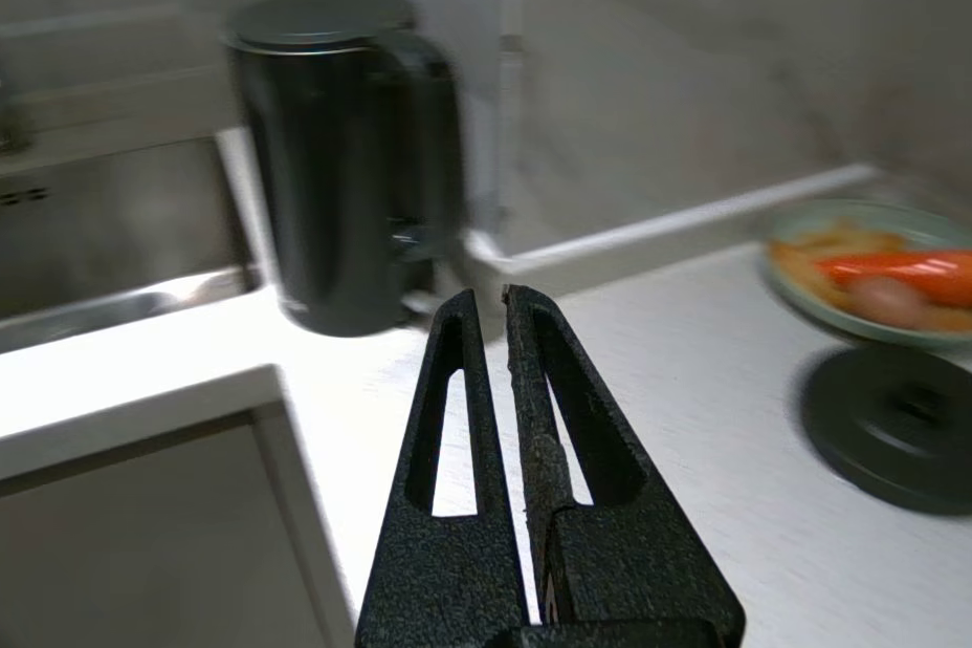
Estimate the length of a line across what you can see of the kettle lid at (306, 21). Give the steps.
Real size ≈ 12.2 cm
Edges: (230, 30), (413, 9)
Size in the image = √((413 − 230)² + (30 − 9)²) = 184 px
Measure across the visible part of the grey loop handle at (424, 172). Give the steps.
Real size ≈ 15.0 cm
Edges: (410, 30), (433, 257)
Size in the image = √((433 − 410)² + (257 − 30)²) = 228 px
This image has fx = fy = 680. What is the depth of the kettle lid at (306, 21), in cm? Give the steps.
Depth = focal length × real size / size in the image = 680 × 12.2 / 184 = 45.1 cm
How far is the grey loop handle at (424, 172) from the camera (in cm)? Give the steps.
Depth = focal length × real size / size in the image = 680 × 15.0 / 228 = 44.7 cm
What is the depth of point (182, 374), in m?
0.525
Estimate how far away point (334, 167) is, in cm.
47.0
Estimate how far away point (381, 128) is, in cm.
46.7
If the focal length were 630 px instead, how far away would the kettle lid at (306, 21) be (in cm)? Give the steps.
Depth = focal length × real size / size in the image = 630 × 12.2 / 184 = 41.8 cm
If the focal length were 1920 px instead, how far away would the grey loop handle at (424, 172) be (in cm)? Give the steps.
Depth = focal length × real size / size in the image = 1920 × 15.0 / 228 = 126.3 cm
